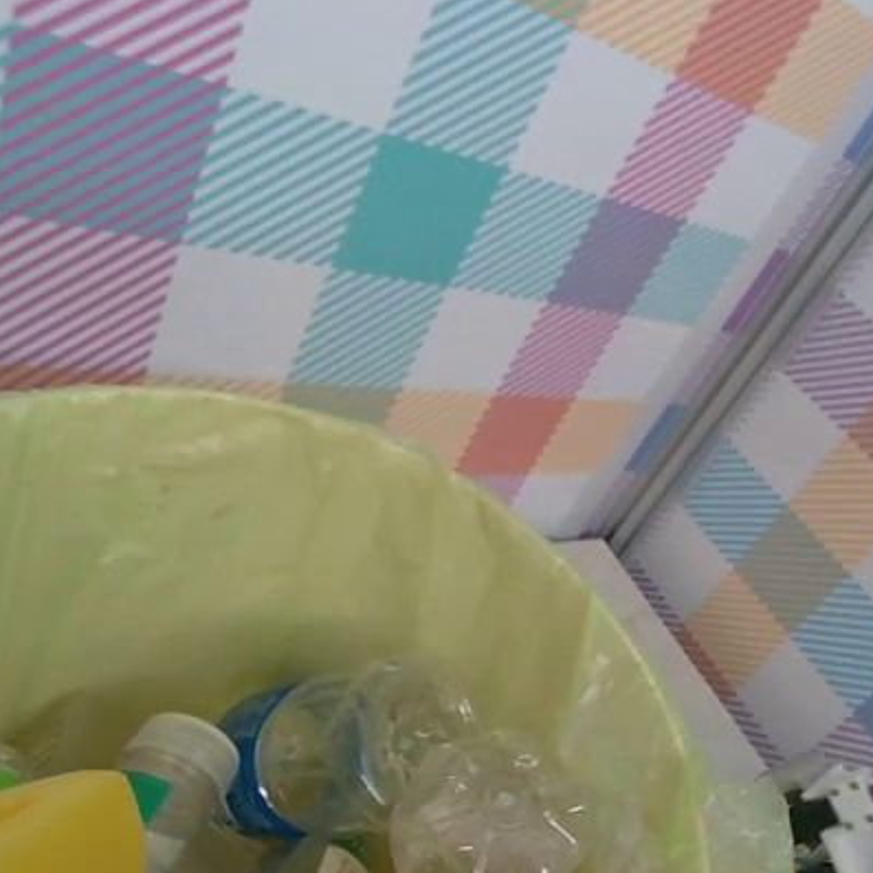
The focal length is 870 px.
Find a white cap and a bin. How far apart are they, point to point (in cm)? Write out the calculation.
White cap: at (179, 735), depth ≈ 31.6 cm
Bin: at (102, 555), depth ≈ 31.8 cm
Difference in the image plane ≈ 7.3 cm
Depth difference = 31.8 − 31.6 = 0.2 cm
Distance = √(difference in the image plane² + depth difference²) = √(7.3² + 0.2²) = 7.3 cm
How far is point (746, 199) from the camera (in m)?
0.673
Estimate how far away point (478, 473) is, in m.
0.745
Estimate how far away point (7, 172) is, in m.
0.386
